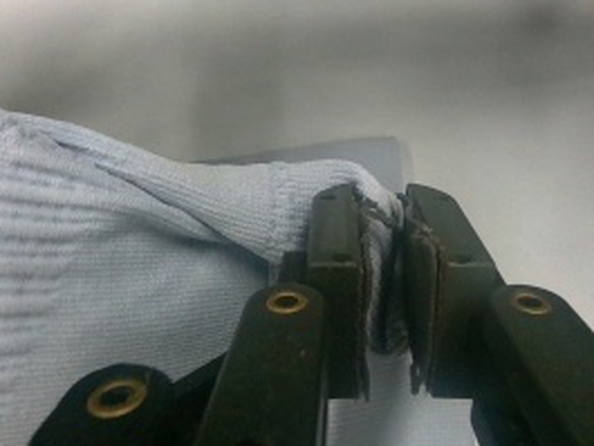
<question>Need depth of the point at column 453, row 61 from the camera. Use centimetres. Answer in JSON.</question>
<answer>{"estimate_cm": 21.6}</answer>
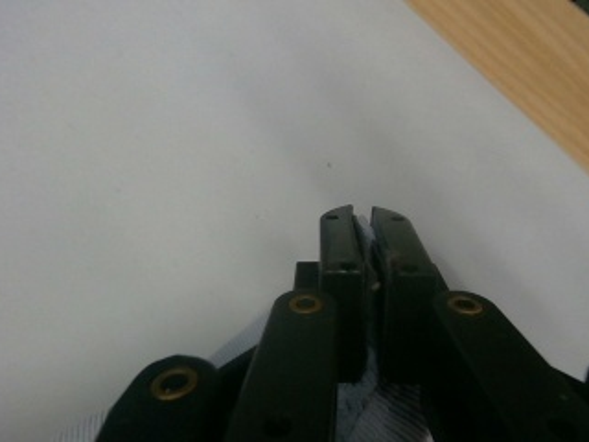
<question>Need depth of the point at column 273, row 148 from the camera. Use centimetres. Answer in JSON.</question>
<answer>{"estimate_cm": 15.7}</answer>
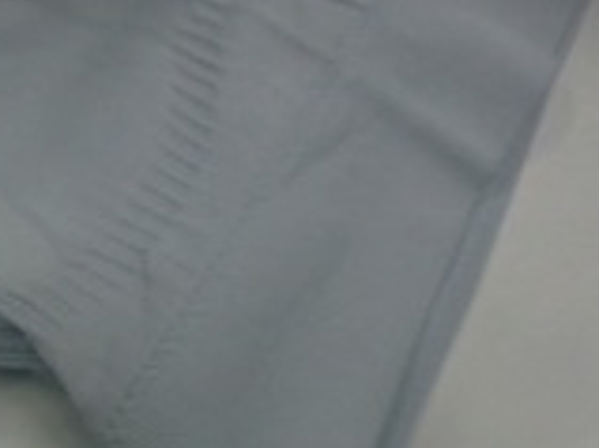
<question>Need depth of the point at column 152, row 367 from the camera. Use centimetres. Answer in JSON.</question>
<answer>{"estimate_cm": 18.7}</answer>
